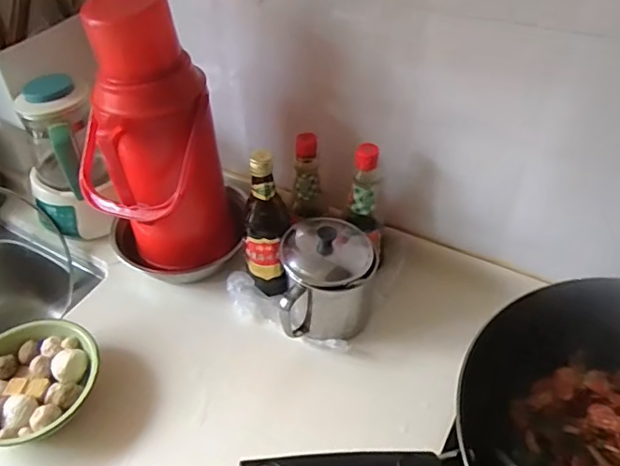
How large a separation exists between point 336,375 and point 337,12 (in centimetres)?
48.9

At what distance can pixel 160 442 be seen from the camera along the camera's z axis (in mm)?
649

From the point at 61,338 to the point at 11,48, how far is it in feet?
1.472

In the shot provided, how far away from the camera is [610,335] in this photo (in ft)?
1.993

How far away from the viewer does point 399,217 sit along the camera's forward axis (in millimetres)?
846

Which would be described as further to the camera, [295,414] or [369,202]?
[369,202]

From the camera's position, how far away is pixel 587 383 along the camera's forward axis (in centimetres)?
59.0

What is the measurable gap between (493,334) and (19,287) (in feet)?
2.685

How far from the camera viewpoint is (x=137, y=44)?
60.5 cm

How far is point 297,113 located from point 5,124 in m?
0.562

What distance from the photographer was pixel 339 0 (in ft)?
2.380

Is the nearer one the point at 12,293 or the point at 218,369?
the point at 218,369

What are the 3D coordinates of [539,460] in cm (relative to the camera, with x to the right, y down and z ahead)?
(22.7, 22.6, 55.7)

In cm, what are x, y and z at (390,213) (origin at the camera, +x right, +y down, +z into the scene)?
(12.2, -3.1, 84.3)

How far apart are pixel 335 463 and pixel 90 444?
35.9 cm

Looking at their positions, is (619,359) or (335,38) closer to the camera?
(619,359)

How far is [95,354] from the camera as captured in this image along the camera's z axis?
0.685m

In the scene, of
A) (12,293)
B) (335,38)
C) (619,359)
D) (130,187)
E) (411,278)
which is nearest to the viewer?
(619,359)

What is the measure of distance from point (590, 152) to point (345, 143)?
0.327 m

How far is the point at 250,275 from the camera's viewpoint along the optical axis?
31.44 inches

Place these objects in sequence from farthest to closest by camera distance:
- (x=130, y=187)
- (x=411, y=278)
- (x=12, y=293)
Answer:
(x=12, y=293) > (x=411, y=278) > (x=130, y=187)

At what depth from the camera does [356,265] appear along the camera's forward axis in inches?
27.13

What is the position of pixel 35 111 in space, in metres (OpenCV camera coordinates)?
(-0.441, -0.195, 0.816)
